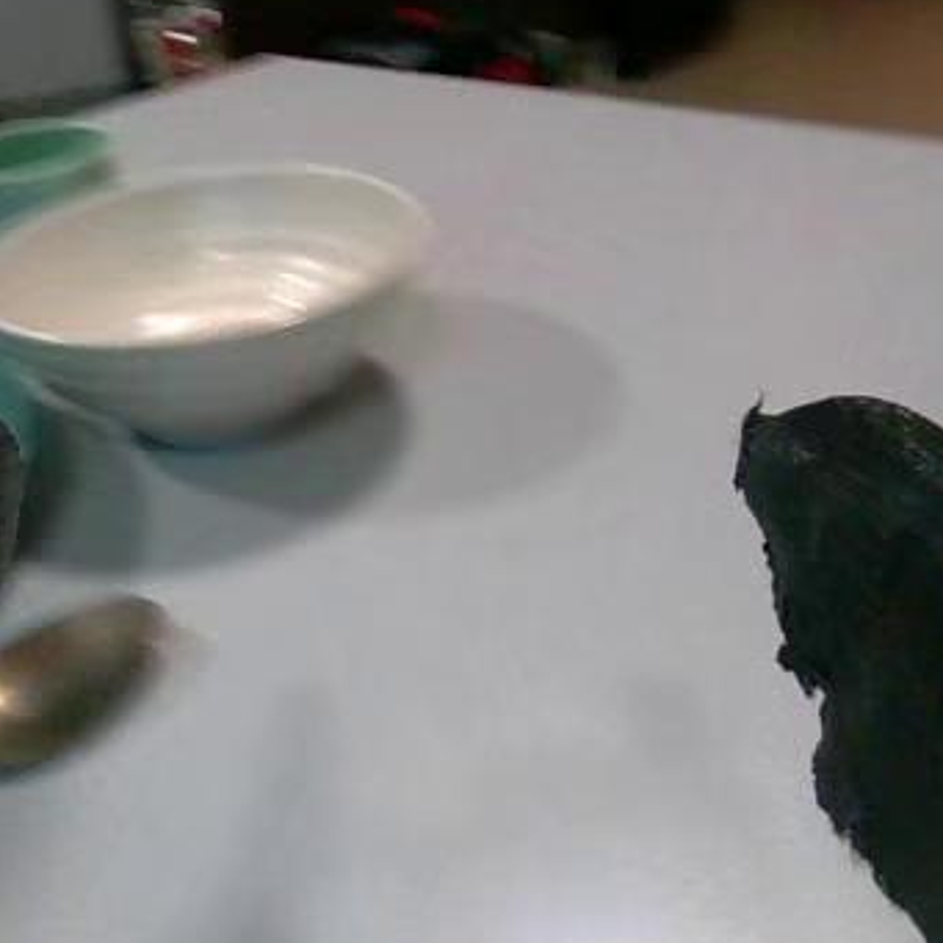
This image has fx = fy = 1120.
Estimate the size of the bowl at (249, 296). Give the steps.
Physical span ≈ 12.4 cm
Endpoints: (10, 347), (421, 260)
Span in the image = sqrt((421 - 10)^2 + (347 - 260)^2) = 420 px
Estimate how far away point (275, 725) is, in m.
0.261
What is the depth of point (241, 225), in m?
0.425
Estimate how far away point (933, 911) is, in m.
0.075
